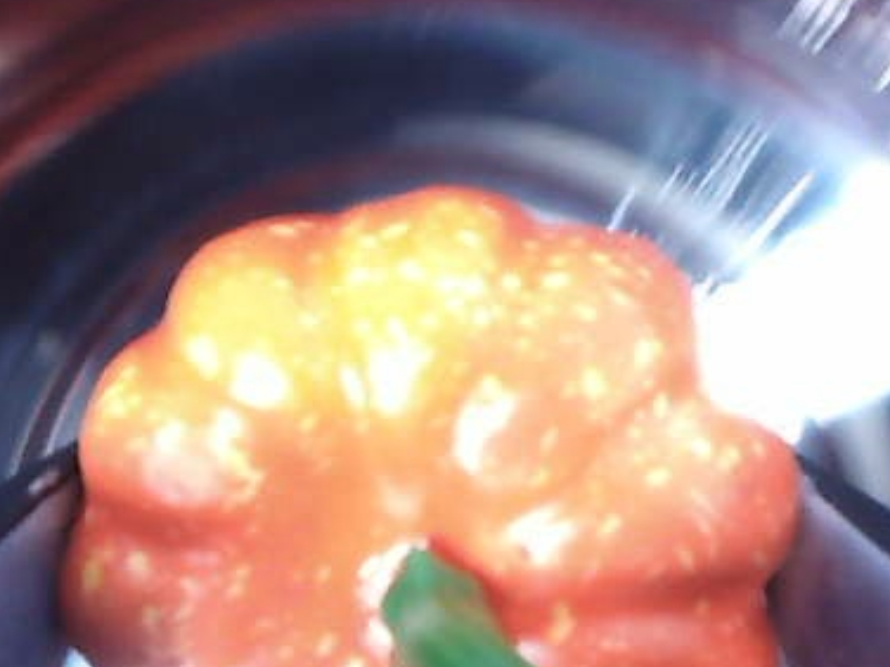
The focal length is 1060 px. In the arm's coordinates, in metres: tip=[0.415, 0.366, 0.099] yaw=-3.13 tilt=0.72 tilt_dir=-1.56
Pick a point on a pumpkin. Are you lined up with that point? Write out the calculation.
Pumpkin: pixel (431, 455)
Going straight down, the gripper lands at: (424, 469)
Error right in the image ~ 0.001 m
Error up in the image ~ -0.003 m
Image right, in the arm's axes = (cos(yaw), sin(yaw)) = (cos(-3.13), sin(-3.13)) = (-1.000, -0.012)
Image up, in the arm's axes = (-sin(yaw), cos(yaw)) = (0.012, -1.000)
Move = error right * image right + error up * image up = 0.001 * (-1.000, -0.012) + (-0.003) * (0.012, -1.000) = (-0.001, 0.003) m
New position = tip + move = (0.415, 0.366) + (-0.001, 0.003) = (0.414, 0.369) m
Distance to move = sqrt((-0.001)**2 + 0.003**2) = 0.003 m
Lined up (within 0.02 m)? 0.003 < 0.02, so yes
